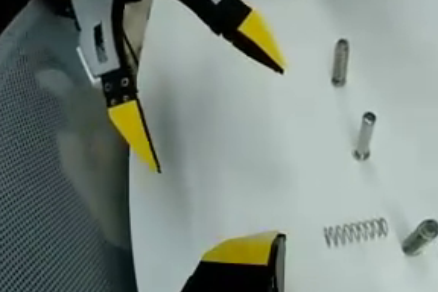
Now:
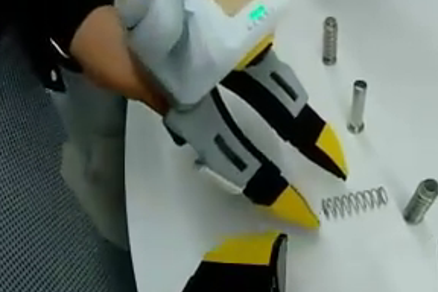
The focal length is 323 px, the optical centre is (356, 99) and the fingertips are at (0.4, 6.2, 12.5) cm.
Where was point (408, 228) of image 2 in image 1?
[406, 258]
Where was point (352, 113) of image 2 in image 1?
[358, 141]
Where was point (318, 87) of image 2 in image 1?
[325, 108]
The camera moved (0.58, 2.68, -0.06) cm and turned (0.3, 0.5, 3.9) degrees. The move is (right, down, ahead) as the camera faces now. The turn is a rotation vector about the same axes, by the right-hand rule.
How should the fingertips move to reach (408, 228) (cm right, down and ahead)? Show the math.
In image 1: (406, 258)
Lens distortion: too large to triangulate
Estimated depth: about 24.6 cm
Right of the camera: about 4.2 cm
Down from the camera: about 10.5 cm
Offset = (right, down, depth) - fingertips = (4.2, 10.5, 24.6) - (0.4, 6.2, 12.5) = (3.8, 4.3, 12.1) cm
Is that point where the fingertips would close? no
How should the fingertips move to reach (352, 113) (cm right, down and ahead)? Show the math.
In image 1: (358, 141)
Lens distortion: small
Without the rotation = (358, 141) rotated by (-0.3, -0.5, -3.9) degrees = (358, 143)
Parallax in y = 143 - 113 = 30 px
Pixels from centre = 143 - 99 = 44 px
Depth = (focal length * move down - pixels from centre * move ahead) / parallax = (323 * 2.68 - 44 * (-0.06)) / 30 = (865.64 - (-2.64)) / 30 = 868.28 / 30 = 28.9 cm
Right of the camera = (x - centre x) * depth / focal length = (352 - 356) * 28.9 / 323 = -0.4 cm
Down from the camera = (y - centre y) * depth / focal length = (113 - 99) * 28.9 / 323 = 1.3 cm
Offset = (right, down, depth) - fingertips = (-0.4, 1.3, 28.9) - (0.4, 6.2, 12.5) = (-0.8, -4.9, 16.4) cm
Is that point where the fingertips would close? no
